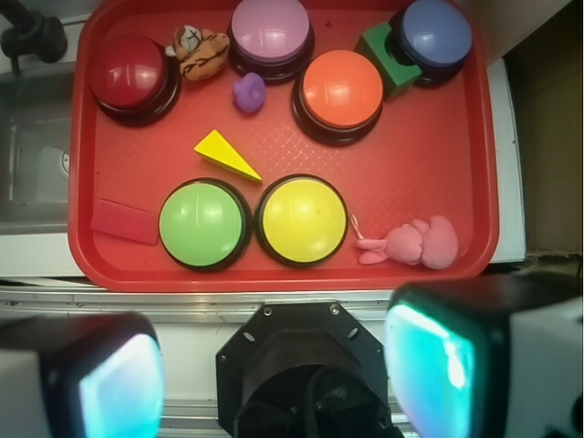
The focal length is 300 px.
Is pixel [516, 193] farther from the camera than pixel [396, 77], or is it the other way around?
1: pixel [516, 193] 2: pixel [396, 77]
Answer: 1
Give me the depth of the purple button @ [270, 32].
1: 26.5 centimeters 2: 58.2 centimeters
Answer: 1
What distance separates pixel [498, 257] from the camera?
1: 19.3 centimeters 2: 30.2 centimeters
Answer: 2
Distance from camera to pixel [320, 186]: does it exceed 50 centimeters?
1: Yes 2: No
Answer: 2
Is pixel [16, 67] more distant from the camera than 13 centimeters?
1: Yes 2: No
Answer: 1
